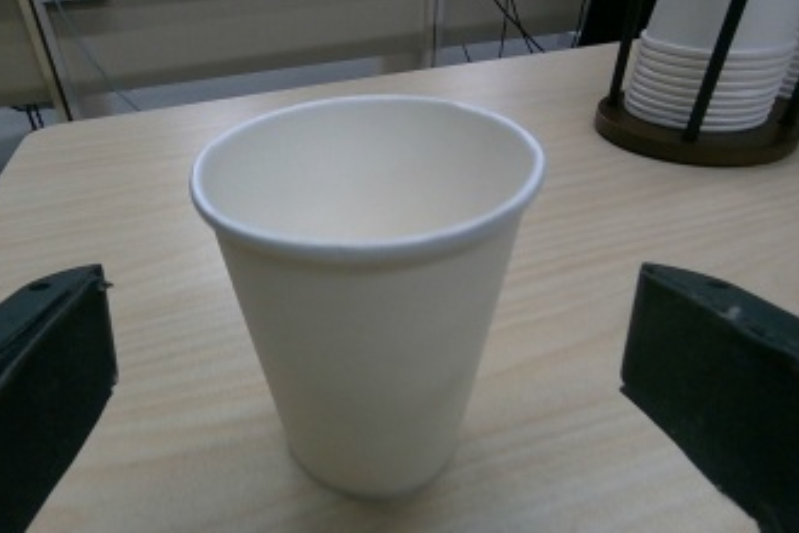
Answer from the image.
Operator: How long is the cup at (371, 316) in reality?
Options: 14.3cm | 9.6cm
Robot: 9.6cm
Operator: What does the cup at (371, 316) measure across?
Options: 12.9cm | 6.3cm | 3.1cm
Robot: 6.3cm
